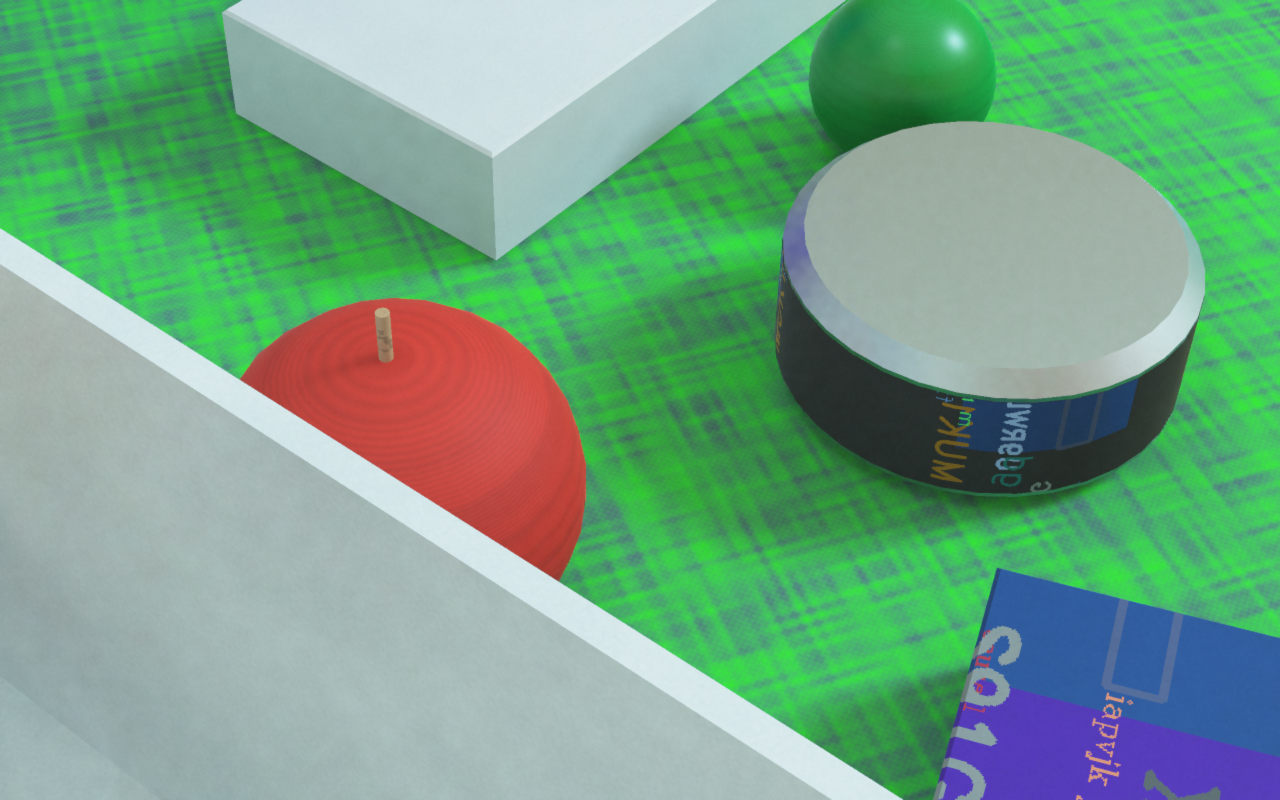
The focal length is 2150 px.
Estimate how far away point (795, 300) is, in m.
0.426
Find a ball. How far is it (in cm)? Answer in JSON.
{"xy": [899, 68], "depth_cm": 47.2}
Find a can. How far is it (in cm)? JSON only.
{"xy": [986, 308], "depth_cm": 41.6}
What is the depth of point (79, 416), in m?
0.302
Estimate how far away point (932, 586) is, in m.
0.411
